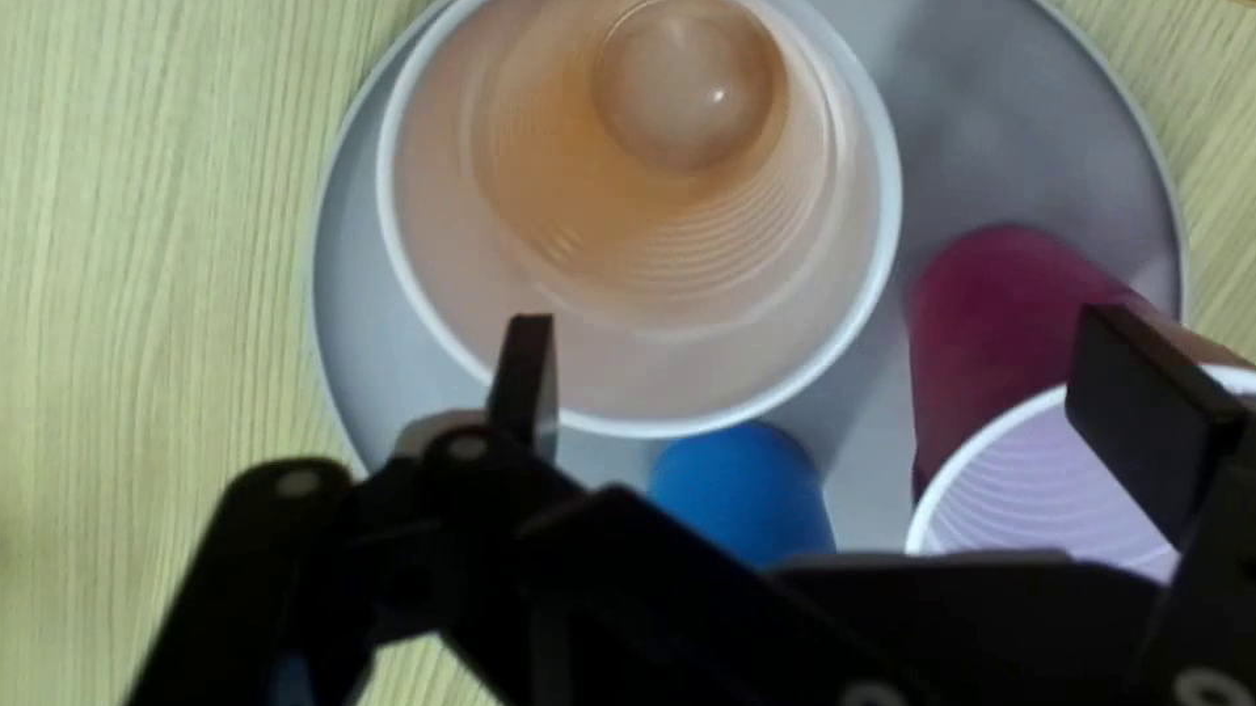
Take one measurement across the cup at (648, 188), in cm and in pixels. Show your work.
Actual size ≈ 9.6 cm
Opposite edges: (403, 70), (876, 298)
Apparent size = √((876 - 403)² + (298 - 70)²) = 525 px
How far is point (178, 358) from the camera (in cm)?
34.0
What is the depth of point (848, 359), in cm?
31.1
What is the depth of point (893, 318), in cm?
30.4
